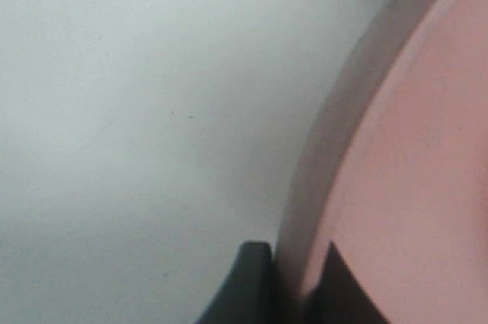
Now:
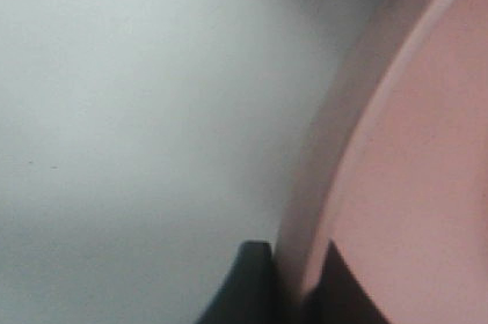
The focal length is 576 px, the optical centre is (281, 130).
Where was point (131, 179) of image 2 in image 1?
[262, 126]
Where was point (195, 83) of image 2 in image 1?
[314, 37]
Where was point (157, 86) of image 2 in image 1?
[283, 40]
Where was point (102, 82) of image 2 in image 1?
[240, 37]
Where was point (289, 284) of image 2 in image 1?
on the gripper
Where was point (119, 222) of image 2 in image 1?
[252, 166]
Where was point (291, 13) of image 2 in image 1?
out of view
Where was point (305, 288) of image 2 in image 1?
on the gripper
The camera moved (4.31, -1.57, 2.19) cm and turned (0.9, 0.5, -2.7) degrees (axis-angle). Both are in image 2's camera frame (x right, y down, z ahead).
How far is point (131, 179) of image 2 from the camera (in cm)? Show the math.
In image 1: (262, 126)
Lens distortion: small
With the camera's turn undone = (262, 126) rotated by (-0.9, -0.5, 2.7) degrees = (257, 134)
Disparity in x = 257 − 131 = 126 px
Pixels from centre = 257 − 281 = -24 px
Depth = (focal length × move right − pixels from centre × move ahead) / disparity = (576 × 4.31 − (-24) × 2.19) / 126 = (2482.56 − (-52.56)) / 126 = 2535.12 / 126 = 20.1 cm
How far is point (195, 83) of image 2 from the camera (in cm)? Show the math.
In image 1: (314, 37)
Lens distortion: small
With the camera's turn undone = (314, 37) rotated by (-0.9, -0.5, 2.7) degrees = (313, 48)
Disparity in x = 313 − 195 = 118 px
Pixels from centre = 313 − 281 = 32 px
Depth = (focal length × move right − pixels from centre × move ahead) / disparity = (576 × 4.31 − 32 × 2.19) / 118 = (2482.56 − 70.08) / 118 = 2412.48 / 118 = 20.4 cm
